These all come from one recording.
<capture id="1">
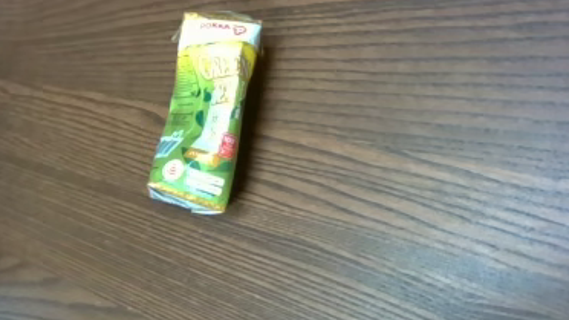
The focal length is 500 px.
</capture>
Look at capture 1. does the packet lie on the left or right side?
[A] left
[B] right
[A]
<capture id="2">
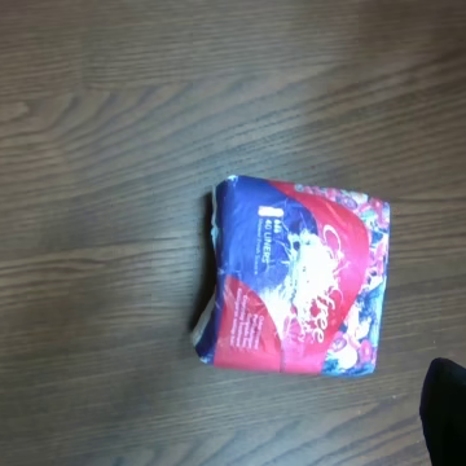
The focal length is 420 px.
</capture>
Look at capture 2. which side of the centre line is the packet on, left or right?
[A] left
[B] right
[B]
